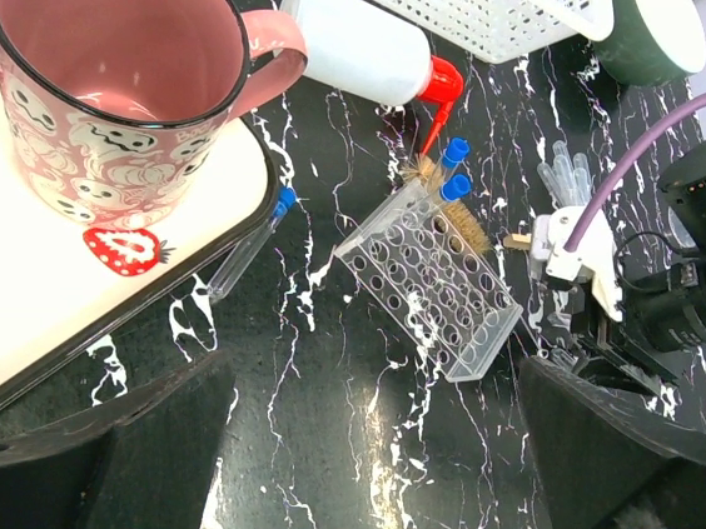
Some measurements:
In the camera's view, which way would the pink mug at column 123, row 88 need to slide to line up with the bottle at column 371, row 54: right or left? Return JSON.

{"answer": "right"}

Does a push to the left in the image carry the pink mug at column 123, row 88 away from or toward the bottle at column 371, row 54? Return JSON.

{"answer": "away from"}

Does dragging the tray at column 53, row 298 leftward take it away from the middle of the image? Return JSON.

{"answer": "yes"}

